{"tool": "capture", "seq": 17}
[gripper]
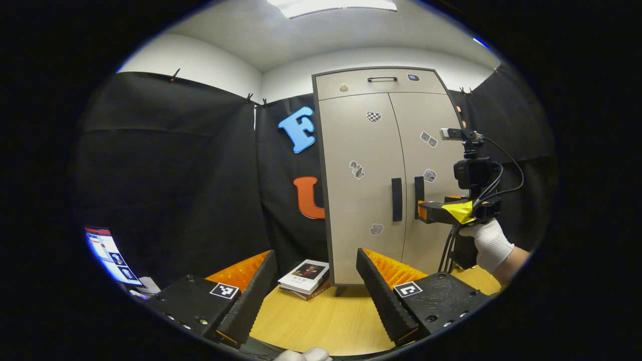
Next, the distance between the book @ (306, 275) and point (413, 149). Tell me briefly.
Straight-line distance, the book @ (306, 275) to point (413, 149): 31.8 inches.
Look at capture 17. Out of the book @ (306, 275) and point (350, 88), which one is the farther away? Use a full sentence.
Depth comparison of the book @ (306, 275) and point (350, 88): the farther is the book @ (306, 275).
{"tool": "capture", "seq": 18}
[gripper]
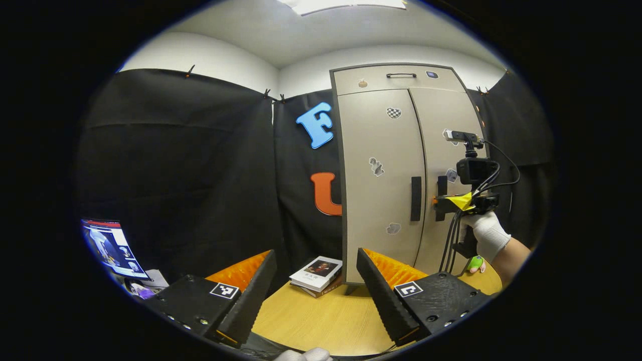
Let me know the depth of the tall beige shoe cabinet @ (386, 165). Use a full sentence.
The z-distance from the camera to the tall beige shoe cabinet @ (386, 165) is 17.3 inches.
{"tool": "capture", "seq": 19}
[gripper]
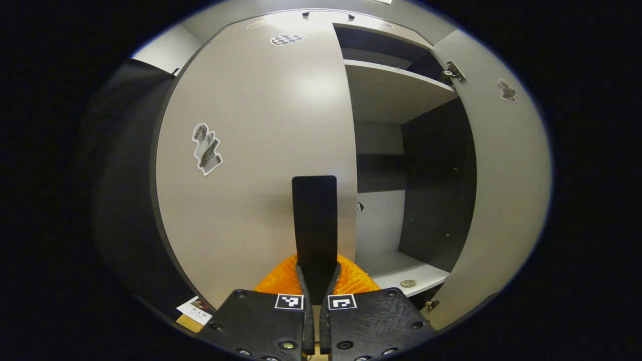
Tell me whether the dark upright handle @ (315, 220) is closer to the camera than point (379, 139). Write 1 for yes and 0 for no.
1
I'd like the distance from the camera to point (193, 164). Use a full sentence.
From the viewpoint of this photo, point (193, 164) is 5.2 inches away.
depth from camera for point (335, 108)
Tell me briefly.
Looking through the camera, point (335, 108) is about 5.6 inches away.
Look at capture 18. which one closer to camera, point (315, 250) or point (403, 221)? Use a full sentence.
Out of point (315, 250) and point (403, 221), closest to the camera is point (403, 221).
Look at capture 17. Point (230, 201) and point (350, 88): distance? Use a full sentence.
The real-world distance between point (230, 201) and point (350, 88) is approximately 34.0 inches.
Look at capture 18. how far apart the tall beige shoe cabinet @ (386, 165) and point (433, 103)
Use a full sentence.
The segment joining the tall beige shoe cabinet @ (386, 165) and point (433, 103) has a length of 12.1 inches.
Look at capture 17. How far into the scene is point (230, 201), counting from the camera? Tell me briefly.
Measured from the camera, point (230, 201) is 31.4 inches away.
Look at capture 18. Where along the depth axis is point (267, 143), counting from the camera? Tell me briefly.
The picture puts point (267, 143) at a depth of 39.3 inches.
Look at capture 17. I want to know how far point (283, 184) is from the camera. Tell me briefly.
The range from the camera to point (283, 184) is 41.7 inches.
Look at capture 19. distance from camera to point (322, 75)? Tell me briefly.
Point (322, 75) sits 5.5 inches from the camera.
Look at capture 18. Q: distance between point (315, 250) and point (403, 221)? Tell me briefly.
As the crow flies, point (315, 250) to point (403, 221) is 33.1 inches.
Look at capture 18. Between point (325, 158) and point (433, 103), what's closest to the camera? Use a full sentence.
Measured from the camera, the closer of point (325, 158) and point (433, 103) is point (433, 103).
